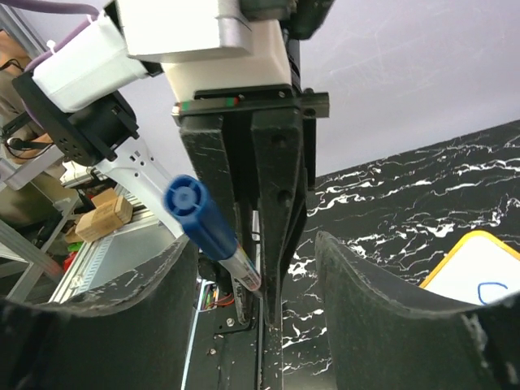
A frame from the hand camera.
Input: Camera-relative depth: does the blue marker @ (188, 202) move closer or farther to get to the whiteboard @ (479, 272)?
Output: Farther
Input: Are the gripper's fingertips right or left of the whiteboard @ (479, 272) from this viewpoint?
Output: Left
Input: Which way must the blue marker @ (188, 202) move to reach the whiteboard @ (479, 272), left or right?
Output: Right
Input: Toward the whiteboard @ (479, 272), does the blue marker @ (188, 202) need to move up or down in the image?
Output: Down
